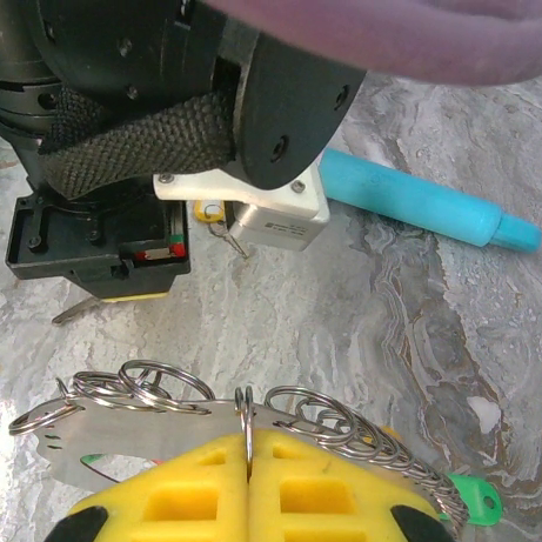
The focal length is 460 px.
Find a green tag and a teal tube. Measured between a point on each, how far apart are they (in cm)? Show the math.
Green tag: pixel (481, 499), depth ≈ 22.4 cm
Teal tube: pixel (358, 182), depth ≈ 32.3 cm
Difference in the image plane ≈ 18.1 cm
Depth difference = 32.3 - 22.4 = 9.9 cm
Straight-line distance = √(difference in the image plane² + depth difference²) = √(18.1² + 9.9²) = 20.6 cm
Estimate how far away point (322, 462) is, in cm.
7.6
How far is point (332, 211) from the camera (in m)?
0.34
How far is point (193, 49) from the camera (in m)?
0.08
